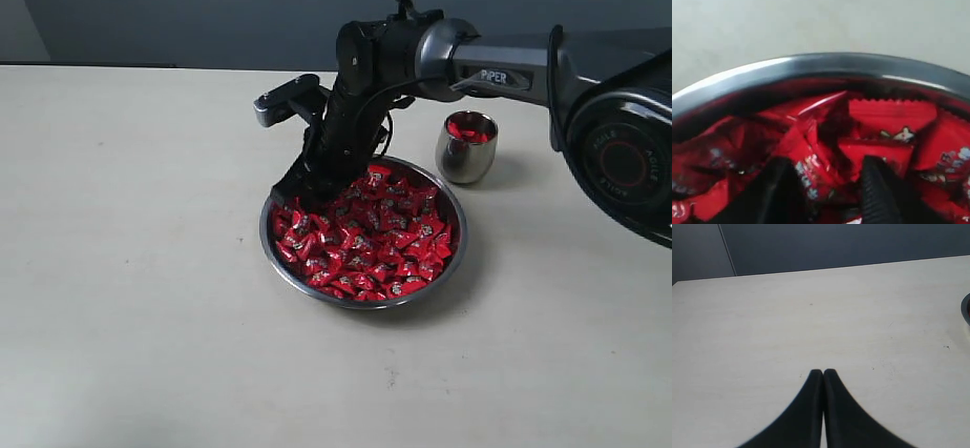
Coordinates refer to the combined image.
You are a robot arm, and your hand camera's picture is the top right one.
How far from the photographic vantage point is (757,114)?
12.0 centimetres

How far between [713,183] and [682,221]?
1.6 centimetres

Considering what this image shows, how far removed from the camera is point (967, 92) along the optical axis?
102 millimetres

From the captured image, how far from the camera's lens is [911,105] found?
0.364ft

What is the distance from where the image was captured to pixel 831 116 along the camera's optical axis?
0.390ft

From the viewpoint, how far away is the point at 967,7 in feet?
0.446

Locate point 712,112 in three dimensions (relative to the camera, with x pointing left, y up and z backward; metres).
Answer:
(0.037, 0.000, -0.113)

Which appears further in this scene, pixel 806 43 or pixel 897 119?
pixel 806 43

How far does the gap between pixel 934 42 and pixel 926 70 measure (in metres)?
0.043

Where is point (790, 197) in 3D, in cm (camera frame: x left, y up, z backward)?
(1.0, -2.9, -11.4)

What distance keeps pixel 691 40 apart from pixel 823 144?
79 mm

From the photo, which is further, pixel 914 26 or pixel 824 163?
pixel 914 26

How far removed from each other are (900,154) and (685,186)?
0.264 feet

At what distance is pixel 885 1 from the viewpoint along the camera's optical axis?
0.453ft

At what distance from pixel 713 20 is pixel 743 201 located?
0.091m

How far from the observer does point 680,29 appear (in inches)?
5.69

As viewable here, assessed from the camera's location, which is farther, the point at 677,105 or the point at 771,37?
the point at 771,37

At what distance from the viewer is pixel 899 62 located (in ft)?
0.337

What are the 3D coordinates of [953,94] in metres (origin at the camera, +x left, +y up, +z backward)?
(-0.042, 0.006, -0.103)

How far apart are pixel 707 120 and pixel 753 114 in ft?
0.052

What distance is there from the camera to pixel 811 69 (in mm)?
106
